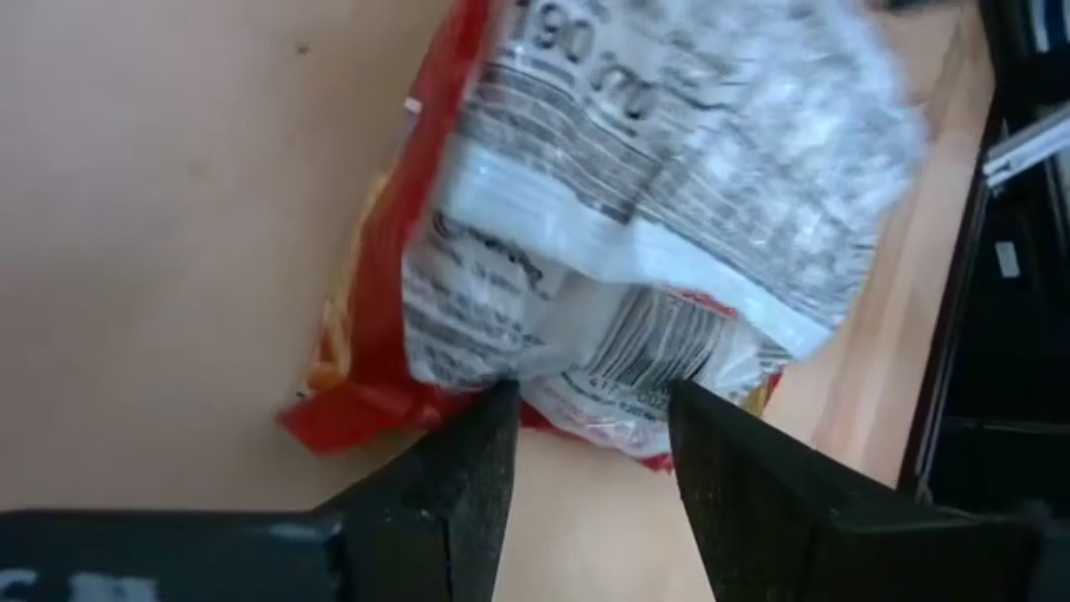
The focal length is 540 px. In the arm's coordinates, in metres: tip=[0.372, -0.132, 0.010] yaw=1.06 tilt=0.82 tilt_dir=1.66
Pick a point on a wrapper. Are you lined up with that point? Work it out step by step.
Wrapper: pixel (594, 402)
Spot straight below the gripper: (590, 401)
Gap right in the image: about -0.004 m
Gap up in the image: about 0.000 m
Image right, in the arm's axes = (cos(yaw), sin(yaw)) = (cos(1.06), sin(1.06)) = (0.489, 0.872)
Image up, in the arm's axes = (-sin(yaw), cos(yaw)) = (-0.872, 0.489)
Move = gap right * image right + gap up * image up = -0.004 * (0.489, 0.872) + 0.000 * (-0.872, 0.489) = (-0.002, -0.003) m
Target = tip + move = (0.372, -0.132) + (-0.002, -0.003) = (0.370, -0.135) m
Length of the move = sqrt((-0.002)^2 + (-0.003)^2) = 0.004 m
Lined up (within 0.02 m)? 0.004 < 0.02, so yes
